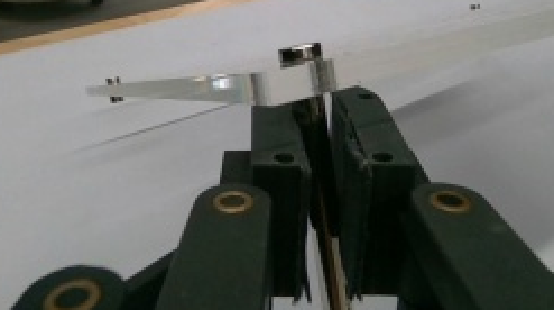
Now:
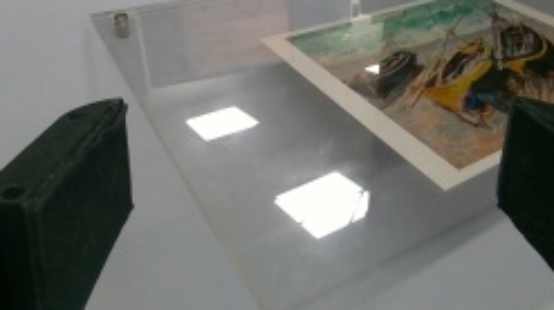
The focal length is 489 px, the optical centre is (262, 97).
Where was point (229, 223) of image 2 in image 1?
hidden
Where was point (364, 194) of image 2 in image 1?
hidden
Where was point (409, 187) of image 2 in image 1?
hidden
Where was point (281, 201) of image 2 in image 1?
hidden
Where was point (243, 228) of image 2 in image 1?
hidden
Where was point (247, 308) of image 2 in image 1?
out of view
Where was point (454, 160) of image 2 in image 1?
hidden
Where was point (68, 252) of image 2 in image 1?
on the gripper
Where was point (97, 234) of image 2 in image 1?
on the gripper
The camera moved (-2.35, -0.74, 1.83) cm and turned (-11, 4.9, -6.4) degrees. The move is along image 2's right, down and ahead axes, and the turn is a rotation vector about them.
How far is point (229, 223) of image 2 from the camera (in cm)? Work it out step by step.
Match in image 1: hidden, so can't triangulate
Depth by eye ≈ 21.2 cm
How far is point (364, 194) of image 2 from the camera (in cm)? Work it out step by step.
Match in image 1: hidden, so can't triangulate
Depth by eye ≈ 23.2 cm
